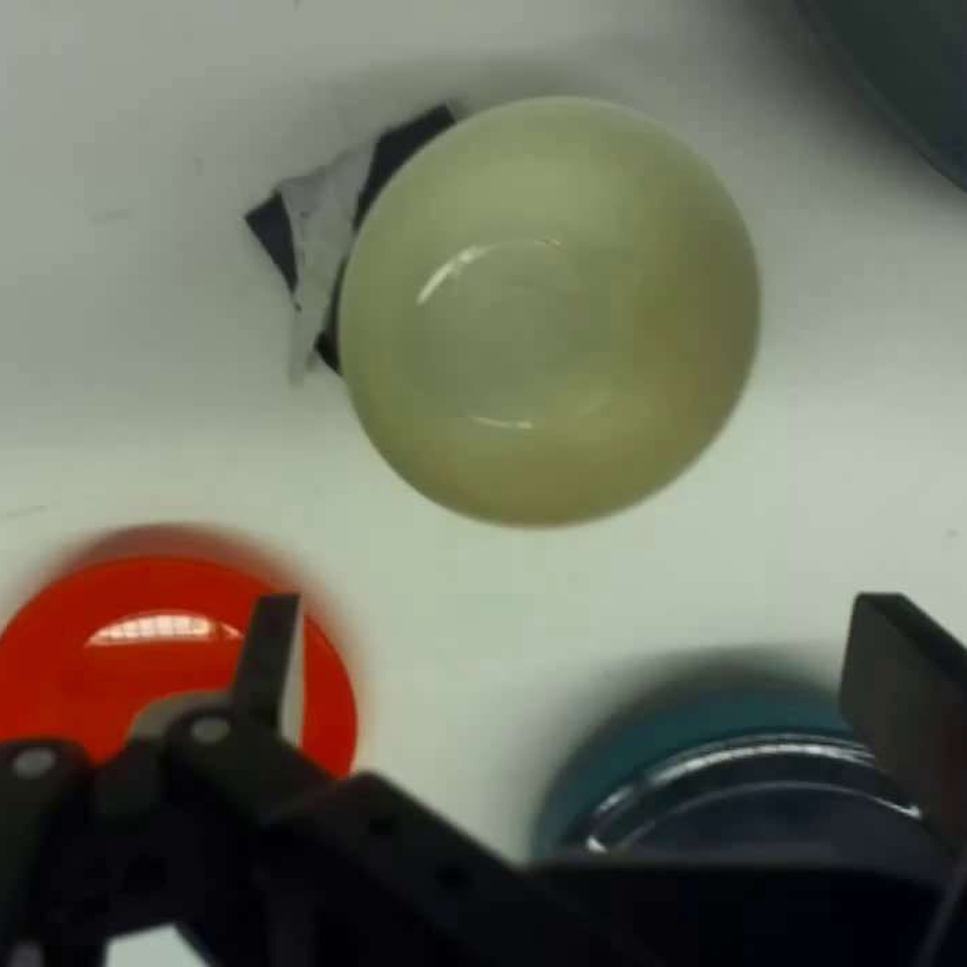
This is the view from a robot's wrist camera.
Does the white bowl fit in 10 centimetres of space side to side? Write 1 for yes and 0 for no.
1
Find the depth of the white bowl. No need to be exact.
22 centimetres
